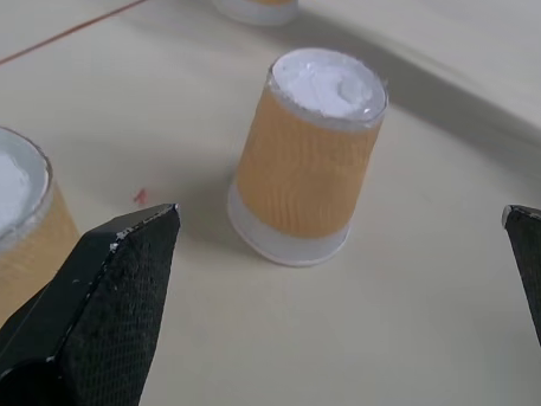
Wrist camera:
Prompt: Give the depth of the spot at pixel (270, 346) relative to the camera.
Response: approximately 20.4 cm

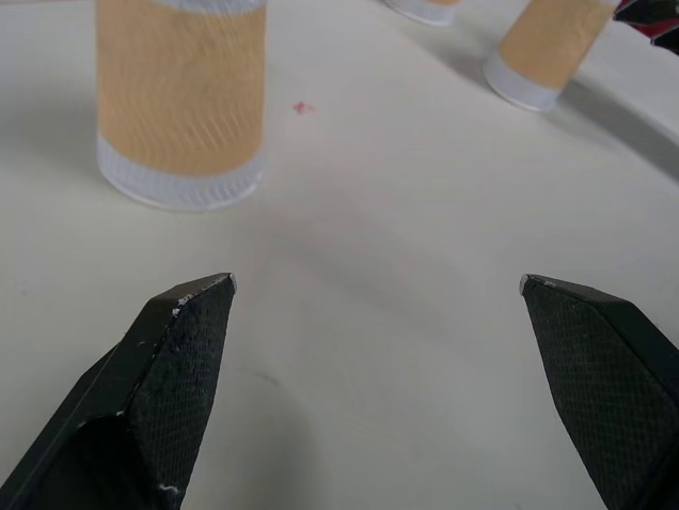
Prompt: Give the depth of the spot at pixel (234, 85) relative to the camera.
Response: approximately 14.9 cm

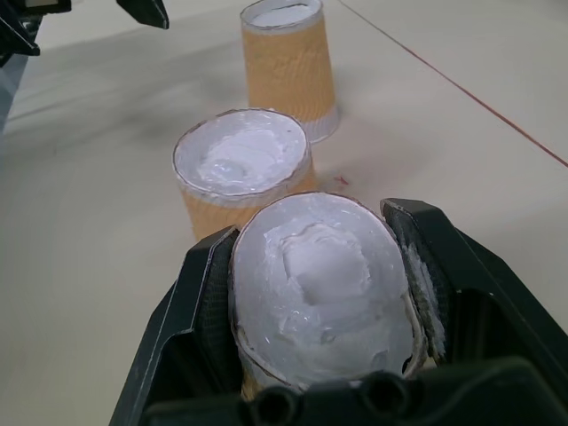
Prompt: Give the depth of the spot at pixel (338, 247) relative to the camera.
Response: approximately 8.3 cm

